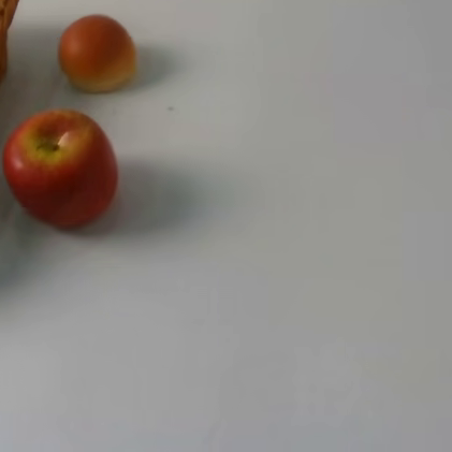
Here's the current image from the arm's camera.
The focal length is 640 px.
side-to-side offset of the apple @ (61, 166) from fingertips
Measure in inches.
Left by 3.6 inches

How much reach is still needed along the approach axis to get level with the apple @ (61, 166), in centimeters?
~31.2 centimeters

